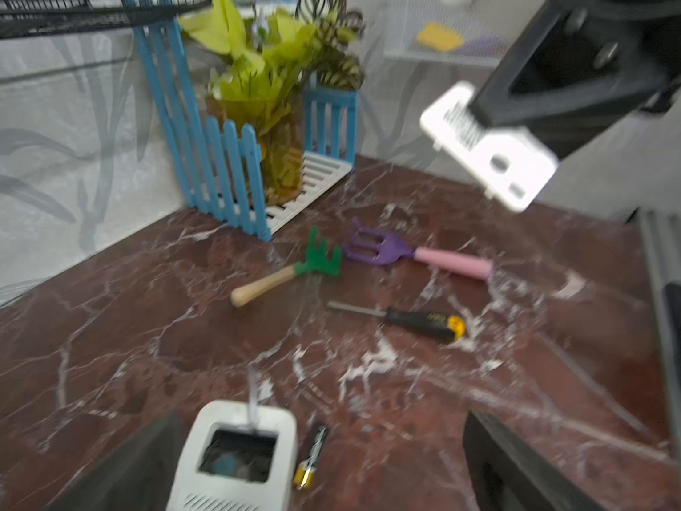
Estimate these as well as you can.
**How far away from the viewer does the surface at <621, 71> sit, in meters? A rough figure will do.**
It's 0.14 m away.

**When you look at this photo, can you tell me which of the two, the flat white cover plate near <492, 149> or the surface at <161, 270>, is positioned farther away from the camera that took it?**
It's the surface at <161, 270>.

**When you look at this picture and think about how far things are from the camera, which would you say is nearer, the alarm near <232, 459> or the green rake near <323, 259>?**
That would be the alarm.

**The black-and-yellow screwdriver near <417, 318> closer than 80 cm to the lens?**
yes

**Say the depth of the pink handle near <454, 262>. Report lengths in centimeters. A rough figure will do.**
Roughly 44 cm from the viewpoint.

